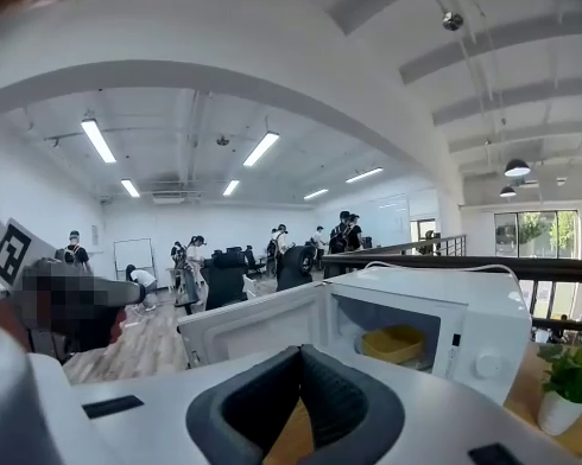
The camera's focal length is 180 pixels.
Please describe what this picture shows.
The picture shows a wide-angle view of a bright, white-walled room in which a gripper is positioned before a white microwave holding a yellow container, with several people in the background and a potted plant to the right.

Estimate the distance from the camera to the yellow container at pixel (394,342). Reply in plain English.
Close to 0.42 meters.

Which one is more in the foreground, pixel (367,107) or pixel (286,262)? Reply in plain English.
Pixel (286,262) is the nearer one.

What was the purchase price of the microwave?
The photo cannot show that.

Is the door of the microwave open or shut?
It is open.

